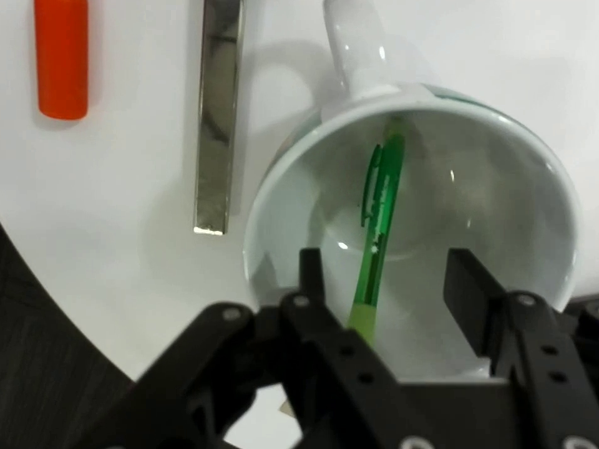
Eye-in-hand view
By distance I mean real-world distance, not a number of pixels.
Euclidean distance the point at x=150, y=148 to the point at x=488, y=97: 0.168 meters
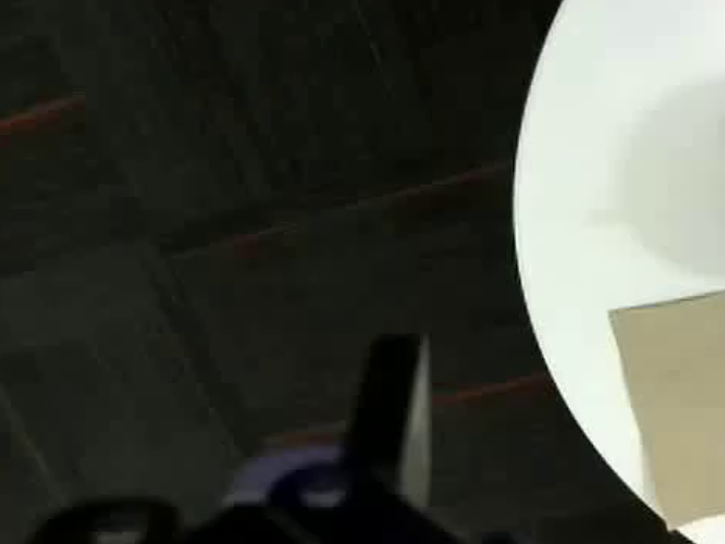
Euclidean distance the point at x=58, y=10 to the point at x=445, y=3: 0.502 meters
